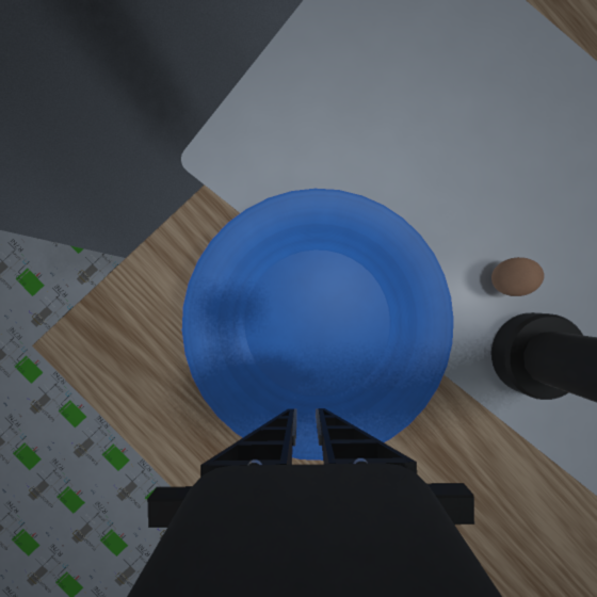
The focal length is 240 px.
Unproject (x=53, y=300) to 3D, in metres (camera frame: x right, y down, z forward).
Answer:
(-1.172, 0.008, 1.170)

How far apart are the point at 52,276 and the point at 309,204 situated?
1.505 m

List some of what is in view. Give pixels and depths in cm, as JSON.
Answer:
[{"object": "ball", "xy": [517, 276], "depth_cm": 23.3}, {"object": "plate", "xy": [318, 317], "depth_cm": 26.0}]

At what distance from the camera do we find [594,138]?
26.9cm

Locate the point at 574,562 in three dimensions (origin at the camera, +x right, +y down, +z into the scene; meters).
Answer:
(0.311, 0.298, 0.276)

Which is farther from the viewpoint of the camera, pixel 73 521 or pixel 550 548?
pixel 73 521

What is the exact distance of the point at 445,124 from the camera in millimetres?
265

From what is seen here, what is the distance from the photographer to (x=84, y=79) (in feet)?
0.983

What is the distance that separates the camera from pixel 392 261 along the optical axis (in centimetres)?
25.4

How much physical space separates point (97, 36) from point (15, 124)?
0.456 ft

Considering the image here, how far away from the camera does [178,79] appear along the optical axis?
0.381 metres

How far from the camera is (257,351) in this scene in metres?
0.259

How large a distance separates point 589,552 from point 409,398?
0.935ft

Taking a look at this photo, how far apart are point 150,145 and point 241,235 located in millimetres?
351

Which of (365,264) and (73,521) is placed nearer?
(365,264)

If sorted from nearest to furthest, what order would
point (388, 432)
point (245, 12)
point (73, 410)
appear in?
point (388, 432), point (245, 12), point (73, 410)

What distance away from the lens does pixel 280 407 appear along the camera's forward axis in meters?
0.255

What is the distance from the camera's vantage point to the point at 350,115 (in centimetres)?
26.2
